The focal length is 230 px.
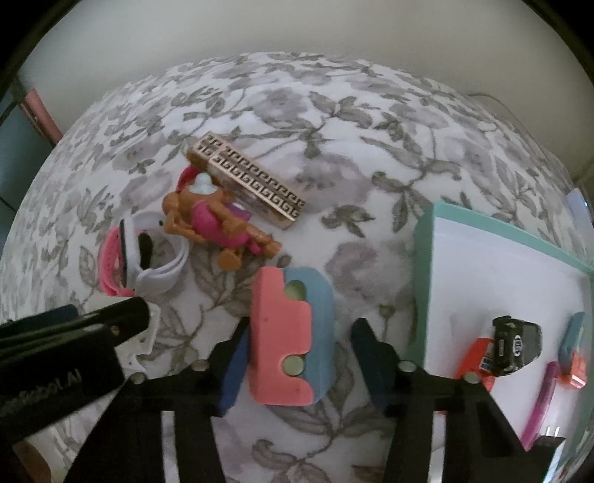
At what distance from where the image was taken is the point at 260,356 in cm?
9.9

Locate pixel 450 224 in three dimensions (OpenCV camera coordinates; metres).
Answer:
(0.097, -0.024, 0.124)

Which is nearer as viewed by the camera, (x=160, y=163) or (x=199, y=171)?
(x=199, y=171)

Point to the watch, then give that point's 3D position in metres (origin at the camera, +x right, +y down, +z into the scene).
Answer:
[148,260], at (-0.111, -0.001, 0.140)

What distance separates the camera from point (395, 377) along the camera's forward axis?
0.07 meters

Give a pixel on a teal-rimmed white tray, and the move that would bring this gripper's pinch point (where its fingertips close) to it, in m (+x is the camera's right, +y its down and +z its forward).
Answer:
[423,260], offset (0.067, -0.037, -0.015)

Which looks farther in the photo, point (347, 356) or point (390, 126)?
point (390, 126)

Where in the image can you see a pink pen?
[543, 401]

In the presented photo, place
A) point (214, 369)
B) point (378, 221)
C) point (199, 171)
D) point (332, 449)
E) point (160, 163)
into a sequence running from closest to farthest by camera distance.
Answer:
point (214, 369), point (332, 449), point (199, 171), point (378, 221), point (160, 163)

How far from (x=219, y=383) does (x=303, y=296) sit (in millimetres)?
59

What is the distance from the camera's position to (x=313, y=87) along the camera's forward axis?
0.21 meters

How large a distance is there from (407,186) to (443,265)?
65 mm

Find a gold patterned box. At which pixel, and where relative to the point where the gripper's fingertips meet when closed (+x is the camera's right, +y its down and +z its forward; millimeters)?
(252, 182), offset (-29, -83, -3)

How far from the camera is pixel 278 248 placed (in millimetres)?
130

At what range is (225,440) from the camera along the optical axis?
0.326 feet

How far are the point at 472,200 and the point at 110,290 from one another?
0.964 ft

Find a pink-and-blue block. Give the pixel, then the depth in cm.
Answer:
(290, 334), 10.3 cm

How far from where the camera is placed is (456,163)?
0.530 ft

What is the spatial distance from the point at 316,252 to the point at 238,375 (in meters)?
0.08

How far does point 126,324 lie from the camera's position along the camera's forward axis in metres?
0.08

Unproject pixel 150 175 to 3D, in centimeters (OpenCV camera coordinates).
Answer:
(-14.4, -8.2, 17.3)

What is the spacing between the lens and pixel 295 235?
5.62 inches
